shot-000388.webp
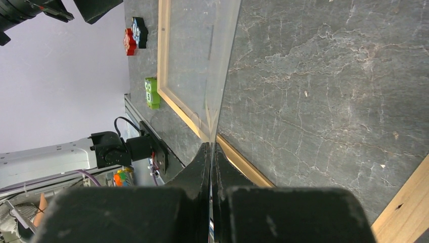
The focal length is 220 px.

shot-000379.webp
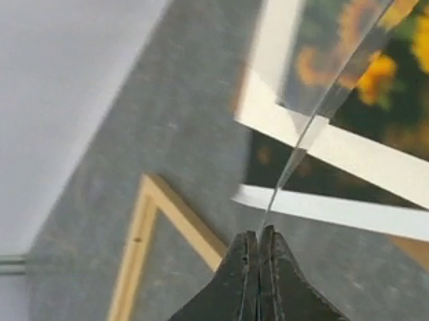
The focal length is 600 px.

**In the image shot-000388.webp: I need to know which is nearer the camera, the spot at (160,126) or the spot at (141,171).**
The spot at (160,126).

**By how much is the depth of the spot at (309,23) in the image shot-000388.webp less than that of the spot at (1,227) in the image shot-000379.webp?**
32.5 inches.

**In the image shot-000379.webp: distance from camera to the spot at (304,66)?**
17.1 inches.

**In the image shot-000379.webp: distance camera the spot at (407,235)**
13.4 inches.

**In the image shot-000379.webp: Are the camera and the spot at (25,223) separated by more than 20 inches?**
Yes.

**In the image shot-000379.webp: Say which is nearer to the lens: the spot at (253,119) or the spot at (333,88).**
The spot at (333,88).

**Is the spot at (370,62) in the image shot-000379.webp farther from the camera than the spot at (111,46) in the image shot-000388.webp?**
No.

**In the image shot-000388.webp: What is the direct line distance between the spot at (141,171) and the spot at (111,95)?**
11.7 inches.

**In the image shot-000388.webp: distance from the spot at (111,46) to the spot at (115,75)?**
4.0 inches.

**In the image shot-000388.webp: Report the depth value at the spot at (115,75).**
30.6 inches.

